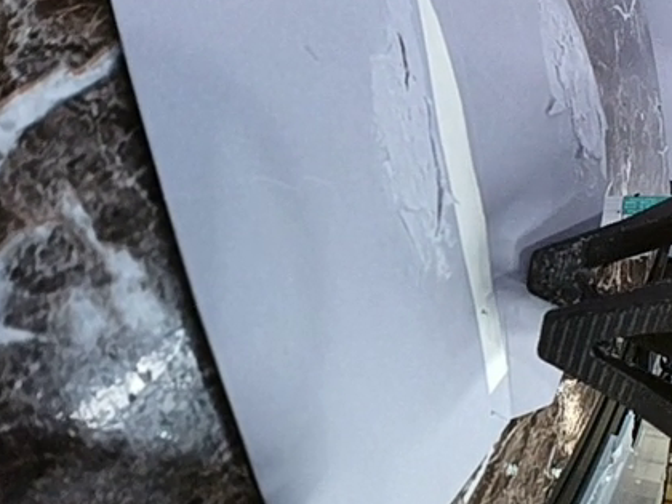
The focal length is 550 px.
Comparing the surface at x=407, y=418 with the surface at x=266, y=407, the object at greater depth is the surface at x=407, y=418.
Along the camera's viewing axis, the surface at x=548, y=10 is 8.7 inches out.
The camera is separated from the surface at x=176, y=191 by 3.4 inches.
The estimated depth of the surface at x=437, y=400 from the camera is 5.9 inches.
The range from the camera to the surface at x=330, y=194 is 4.5 inches.
